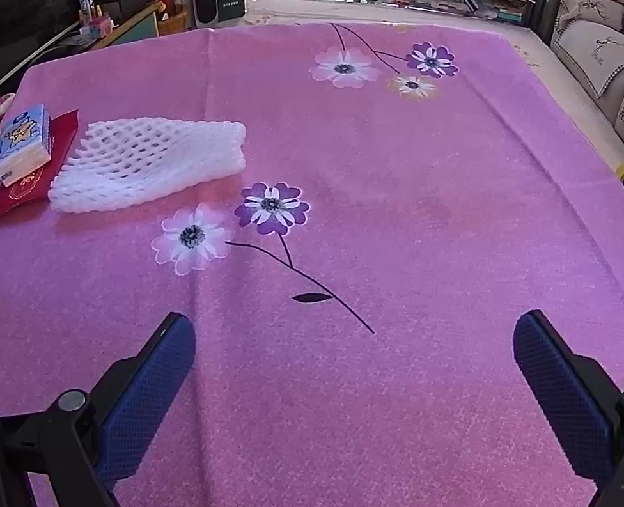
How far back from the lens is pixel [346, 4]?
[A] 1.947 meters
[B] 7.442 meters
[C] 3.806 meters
[A] 1.947 meters
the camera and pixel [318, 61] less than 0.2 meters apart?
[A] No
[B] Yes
[A] No
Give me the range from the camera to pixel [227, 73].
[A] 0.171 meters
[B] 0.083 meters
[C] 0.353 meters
[C] 0.353 meters
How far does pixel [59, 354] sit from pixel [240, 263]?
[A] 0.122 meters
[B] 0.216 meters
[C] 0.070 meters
[A] 0.122 meters
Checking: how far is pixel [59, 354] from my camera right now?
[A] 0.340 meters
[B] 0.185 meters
[B] 0.185 meters
